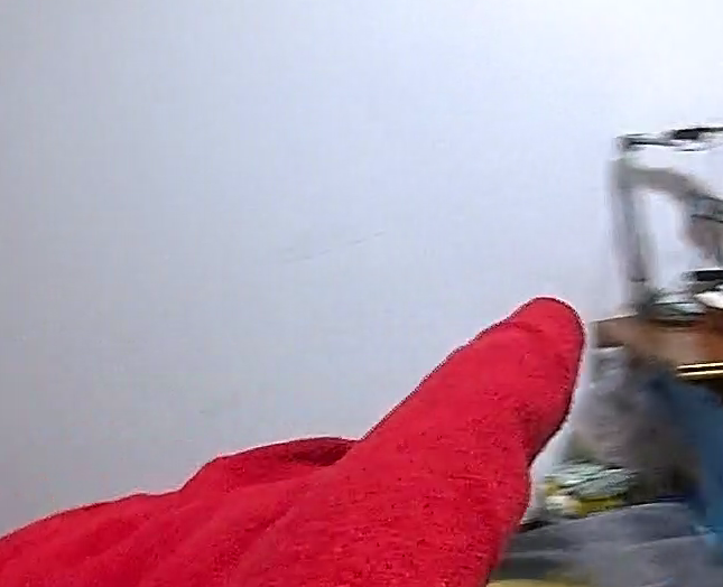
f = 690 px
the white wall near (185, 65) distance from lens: 1.4m
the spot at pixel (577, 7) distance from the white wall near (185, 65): 0.9m
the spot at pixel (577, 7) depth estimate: 1.5m
